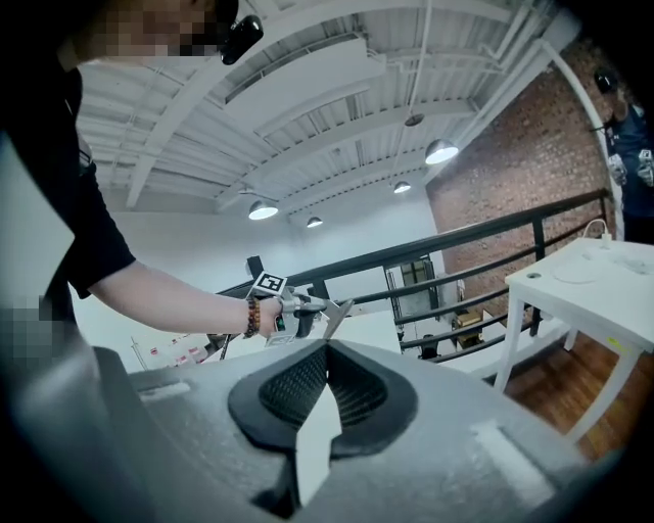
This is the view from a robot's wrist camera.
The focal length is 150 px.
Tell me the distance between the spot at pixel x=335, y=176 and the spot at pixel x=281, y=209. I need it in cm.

201.8 centimeters

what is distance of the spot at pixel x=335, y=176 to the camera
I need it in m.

4.142 meters

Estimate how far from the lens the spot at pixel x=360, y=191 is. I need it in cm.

576.8 centimeters

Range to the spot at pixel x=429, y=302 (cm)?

608.9 centimeters

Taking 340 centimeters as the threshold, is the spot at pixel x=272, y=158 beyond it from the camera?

no

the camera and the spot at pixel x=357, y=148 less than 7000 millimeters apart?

yes

